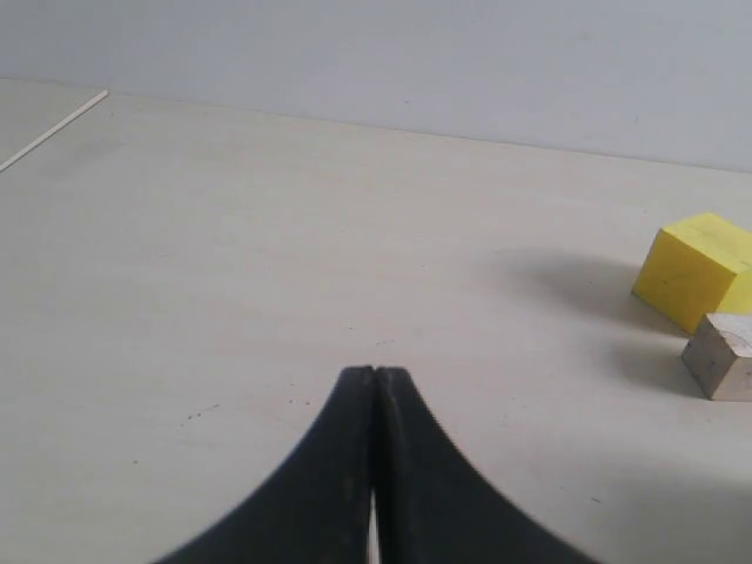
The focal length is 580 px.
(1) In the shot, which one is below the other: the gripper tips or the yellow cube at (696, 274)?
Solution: The gripper tips appear below the yellow cube at (696, 274) in the shot.
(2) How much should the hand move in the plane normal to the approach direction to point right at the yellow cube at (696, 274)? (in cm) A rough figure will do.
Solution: Go 22 cm to the right and 8 cm down.
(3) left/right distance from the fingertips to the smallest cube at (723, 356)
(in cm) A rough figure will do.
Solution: 21 cm to the right, approximately.
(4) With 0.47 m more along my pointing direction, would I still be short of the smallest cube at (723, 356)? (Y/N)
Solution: N
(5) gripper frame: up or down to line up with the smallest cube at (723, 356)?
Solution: Move down.
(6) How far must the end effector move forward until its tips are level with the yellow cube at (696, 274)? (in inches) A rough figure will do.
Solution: 11 in from the fingertips.
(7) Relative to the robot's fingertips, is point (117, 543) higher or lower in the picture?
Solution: Point (117, 543) is lower in the picture.
